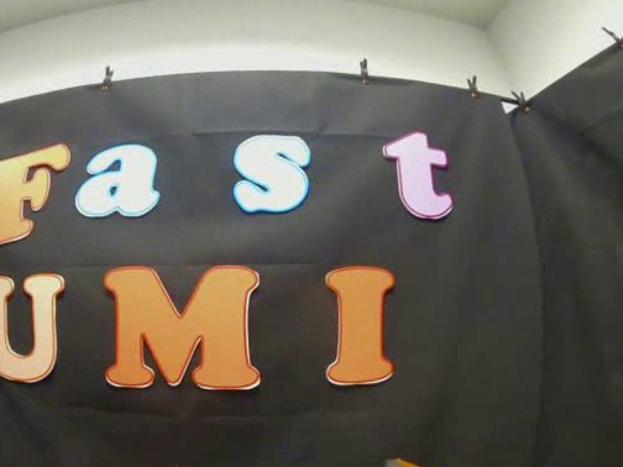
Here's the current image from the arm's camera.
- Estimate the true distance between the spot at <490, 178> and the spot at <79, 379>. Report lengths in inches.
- around 50.6 inches
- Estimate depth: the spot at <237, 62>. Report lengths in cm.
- around 135.7 centimetres
